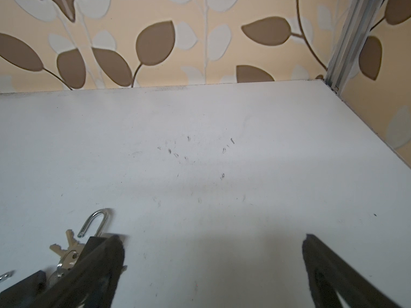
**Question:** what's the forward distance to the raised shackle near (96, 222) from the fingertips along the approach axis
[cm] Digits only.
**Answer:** 8.1

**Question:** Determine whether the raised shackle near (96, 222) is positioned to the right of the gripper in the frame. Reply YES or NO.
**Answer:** NO.

